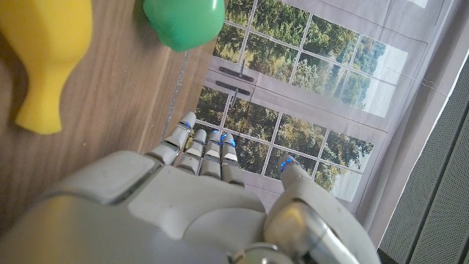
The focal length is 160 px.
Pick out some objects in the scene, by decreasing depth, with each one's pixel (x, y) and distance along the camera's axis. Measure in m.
1. window print curtain: [337, 80], 0.605 m
2. green plastic object: [180, 25], 0.150 m

